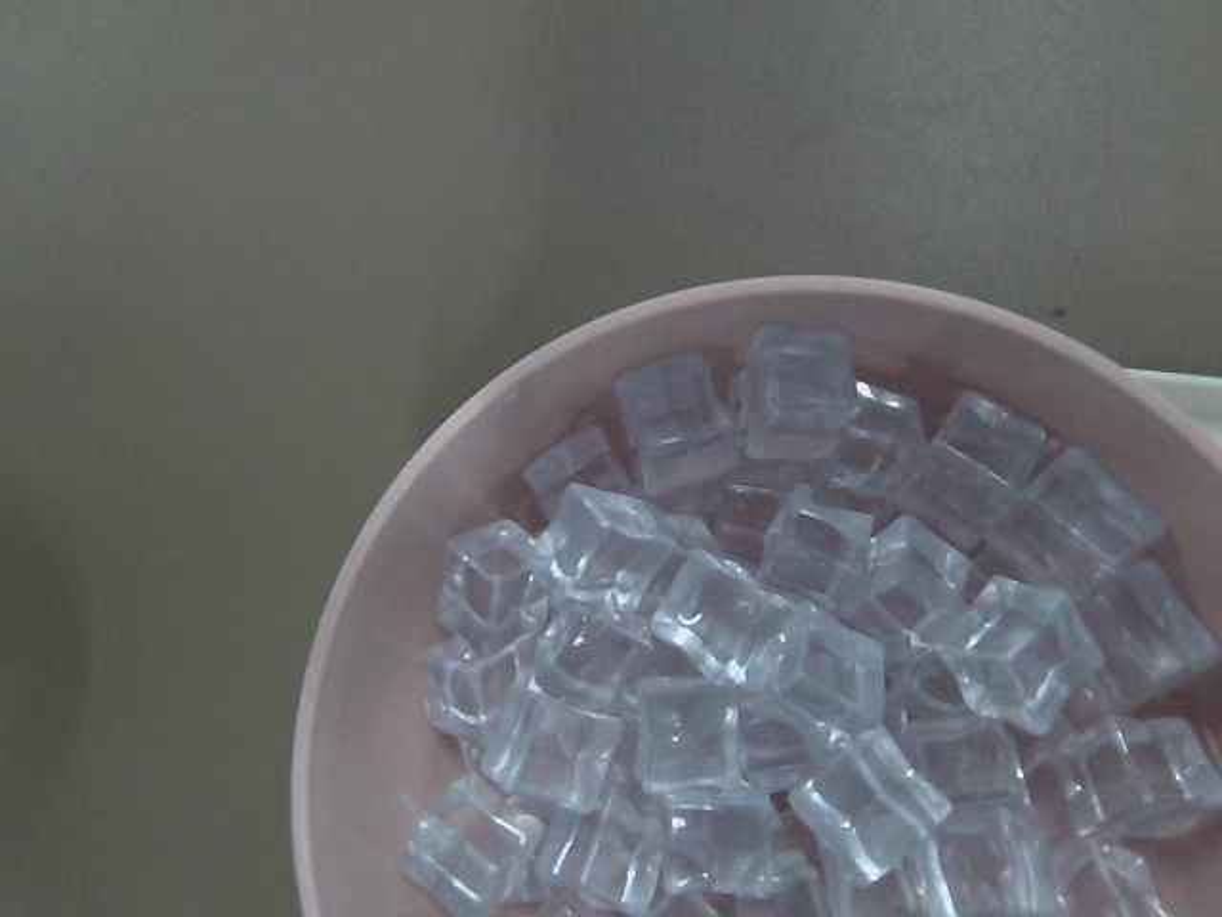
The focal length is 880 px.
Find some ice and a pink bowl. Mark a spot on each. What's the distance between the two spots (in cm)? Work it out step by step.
Ice: pixel (680, 430), depth ≈ 20.1 cm
Pink bowl: pixel (371, 763), depth ≈ 19.9 cm
Difference in the image plane ≈ 10.3 cm
Depth difference = 20.1 - 19.9 = 0.2 cm
Total distance = √(difference in the image plane² + depth difference²) = √(10.3² + 0.2²) = 10.3 cm
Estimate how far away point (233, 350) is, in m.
0.308
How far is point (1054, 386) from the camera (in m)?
0.172
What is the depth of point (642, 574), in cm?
20.1
